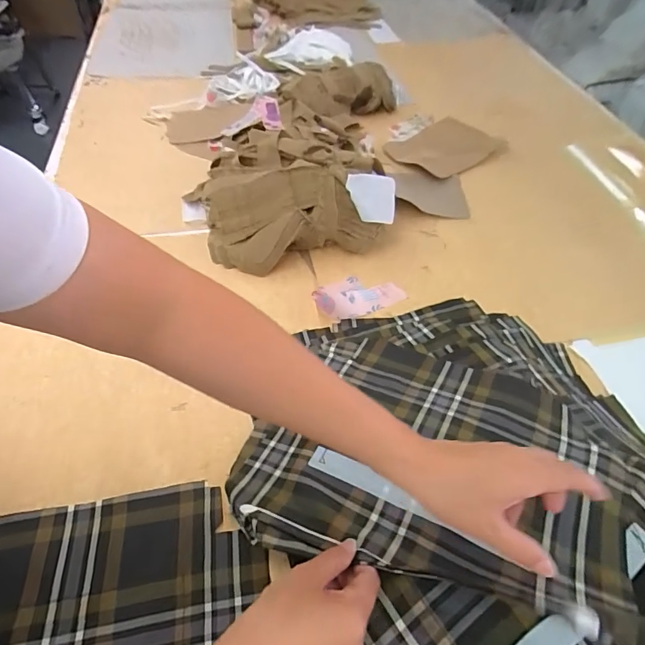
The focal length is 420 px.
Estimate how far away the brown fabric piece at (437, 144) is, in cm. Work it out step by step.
Edges: (383, 149), (506, 143)
Real size ≈ 25.9 cm
Size in pixels = √((506 - 383)² + (149 - 143)²) = 123 px
Distance from the camera = focal length × real size / size in pixels = 420 × 25.9 / 123 = 88.4 cm
